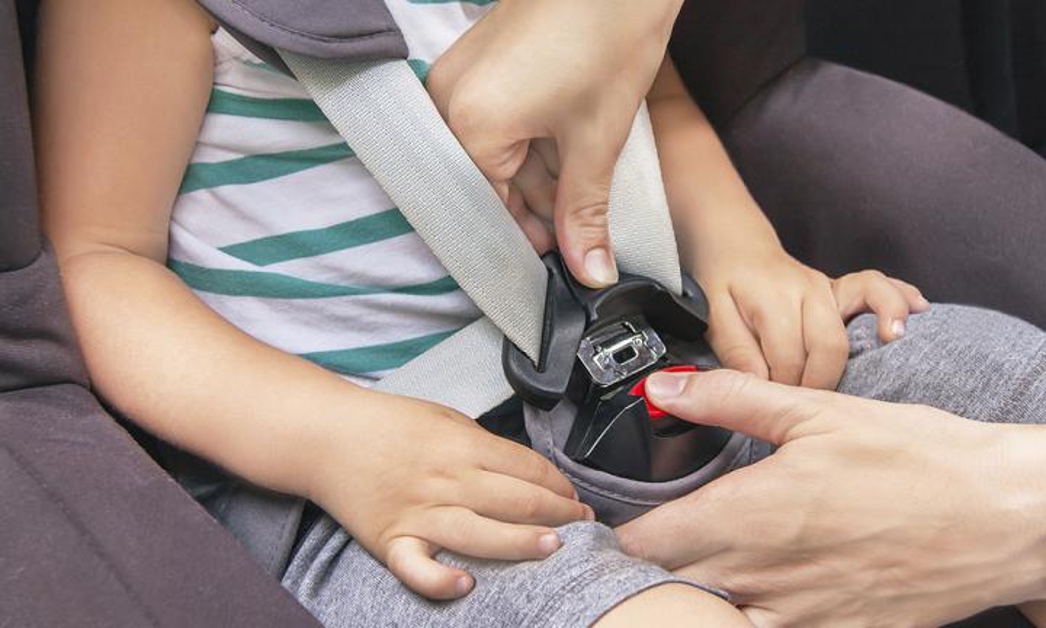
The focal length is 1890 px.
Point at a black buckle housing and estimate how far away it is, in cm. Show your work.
Position in the image: (613, 369)
Opposite edges: (555, 253), (671, 477)
Apparent size = sqrt((671 - 555)**2 + (477 - 253)**2) = 252 px
True size ~ 9.2 cm
Distance from the camera = focal length * true size / apparent size = 1890 * 9.2 / 252 = 69.0 cm
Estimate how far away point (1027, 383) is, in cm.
68.3
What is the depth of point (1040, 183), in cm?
76.4
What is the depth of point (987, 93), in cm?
95.0
